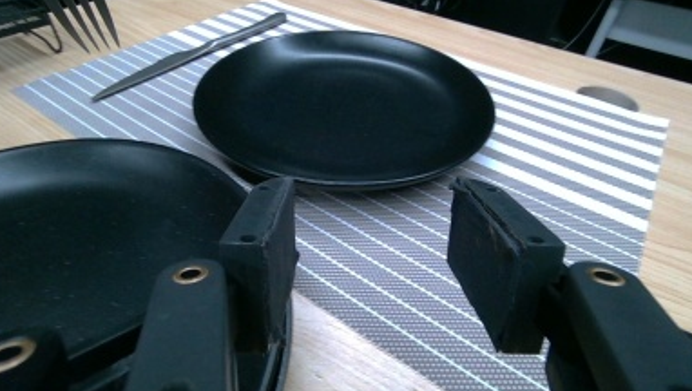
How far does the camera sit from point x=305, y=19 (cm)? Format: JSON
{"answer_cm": 44.9}
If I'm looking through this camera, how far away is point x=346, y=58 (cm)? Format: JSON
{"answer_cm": 34.7}
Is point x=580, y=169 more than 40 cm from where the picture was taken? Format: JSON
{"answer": false}
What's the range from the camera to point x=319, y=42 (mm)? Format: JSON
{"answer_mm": 351}
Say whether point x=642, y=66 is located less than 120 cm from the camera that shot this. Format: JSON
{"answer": false}
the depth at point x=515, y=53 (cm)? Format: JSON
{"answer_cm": 40.6}
